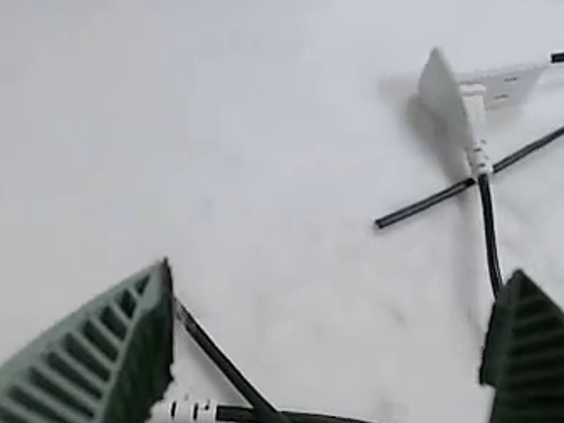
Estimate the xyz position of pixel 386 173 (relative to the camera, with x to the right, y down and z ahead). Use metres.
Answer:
(0.044, -0.016, 0.324)

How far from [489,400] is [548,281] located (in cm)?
5.5

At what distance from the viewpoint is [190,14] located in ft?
1.236

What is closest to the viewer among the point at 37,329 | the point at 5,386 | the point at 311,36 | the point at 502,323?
the point at 5,386

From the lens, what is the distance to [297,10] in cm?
38.1

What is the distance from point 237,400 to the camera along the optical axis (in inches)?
10.45

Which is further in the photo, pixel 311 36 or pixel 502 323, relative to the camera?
pixel 311 36

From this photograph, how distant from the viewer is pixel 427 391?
27.1 centimetres

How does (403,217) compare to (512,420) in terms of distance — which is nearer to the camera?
(512,420)

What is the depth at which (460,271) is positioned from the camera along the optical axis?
299 millimetres

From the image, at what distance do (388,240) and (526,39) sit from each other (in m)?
0.140

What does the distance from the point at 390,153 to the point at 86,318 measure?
0.778 ft

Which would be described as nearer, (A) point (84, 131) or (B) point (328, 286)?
(B) point (328, 286)

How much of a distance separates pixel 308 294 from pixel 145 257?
0.212 ft

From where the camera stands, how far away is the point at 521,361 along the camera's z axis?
0.358 feet

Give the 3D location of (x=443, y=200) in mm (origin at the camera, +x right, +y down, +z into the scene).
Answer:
(66, -5, 317)

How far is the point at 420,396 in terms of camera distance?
0.270 meters

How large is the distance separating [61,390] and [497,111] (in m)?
0.287

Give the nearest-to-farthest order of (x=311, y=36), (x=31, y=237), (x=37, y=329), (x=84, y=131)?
(x=37, y=329)
(x=31, y=237)
(x=84, y=131)
(x=311, y=36)

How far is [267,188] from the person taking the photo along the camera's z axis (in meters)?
0.317

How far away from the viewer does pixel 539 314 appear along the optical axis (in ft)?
0.383

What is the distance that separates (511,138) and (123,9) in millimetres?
198

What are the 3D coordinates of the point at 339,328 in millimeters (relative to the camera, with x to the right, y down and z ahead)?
(21, 42, 283)
